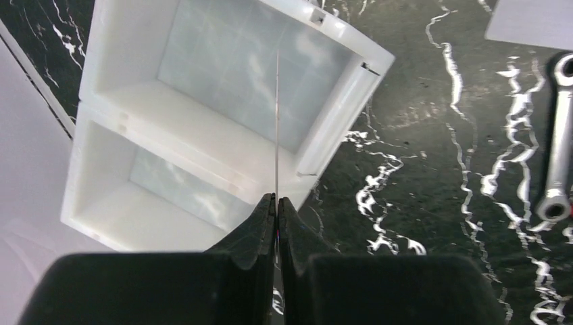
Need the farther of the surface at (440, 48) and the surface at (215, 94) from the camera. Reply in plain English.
Of the surface at (440, 48) and the surface at (215, 94), the one sitting further away is the surface at (215, 94).
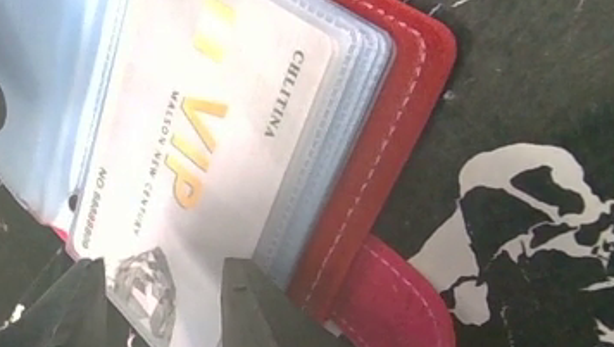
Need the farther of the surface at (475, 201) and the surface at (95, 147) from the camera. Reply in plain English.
Of the surface at (475, 201) and the surface at (95, 147), the one sitting further away is the surface at (95, 147).
